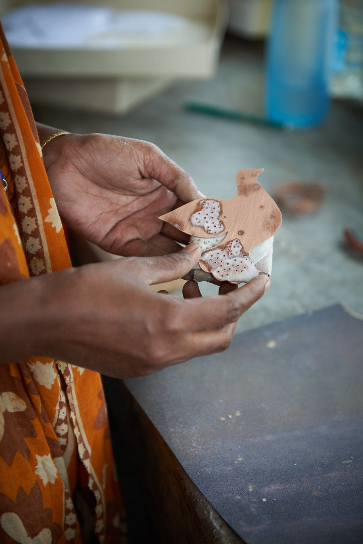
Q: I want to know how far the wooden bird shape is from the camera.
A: Maybe 54.8 centimeters.
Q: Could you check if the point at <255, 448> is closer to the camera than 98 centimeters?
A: Yes
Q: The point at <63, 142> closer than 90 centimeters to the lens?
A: Yes
